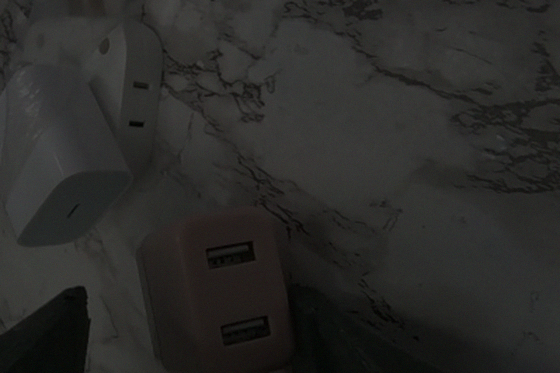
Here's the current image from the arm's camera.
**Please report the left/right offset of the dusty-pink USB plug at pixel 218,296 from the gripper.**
7 millimetres right

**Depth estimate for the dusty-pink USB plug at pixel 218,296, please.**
Approx. 129 millimetres

